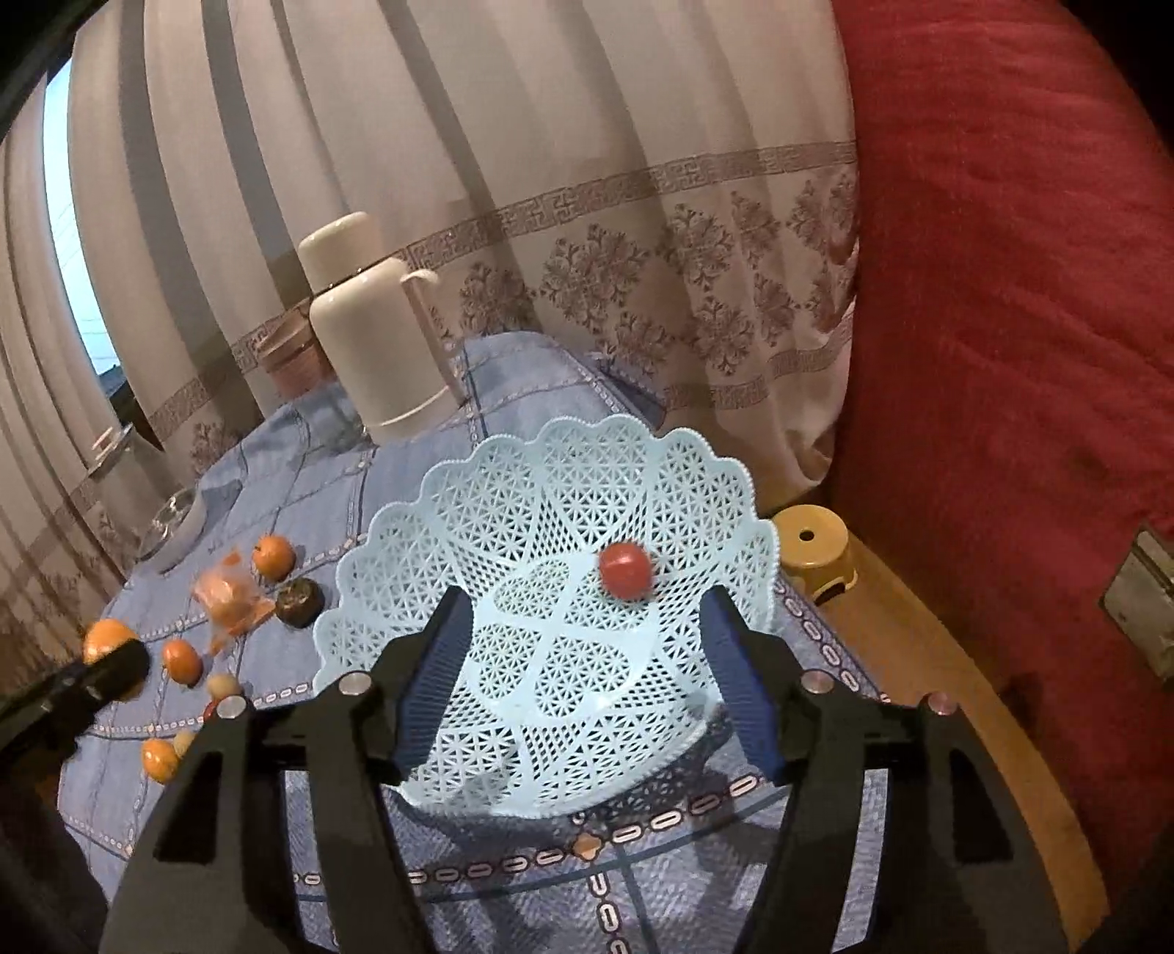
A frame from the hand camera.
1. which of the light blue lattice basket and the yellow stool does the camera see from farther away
yellow stool
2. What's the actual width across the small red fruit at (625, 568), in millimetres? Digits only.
26
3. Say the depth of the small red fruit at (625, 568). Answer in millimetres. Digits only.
214
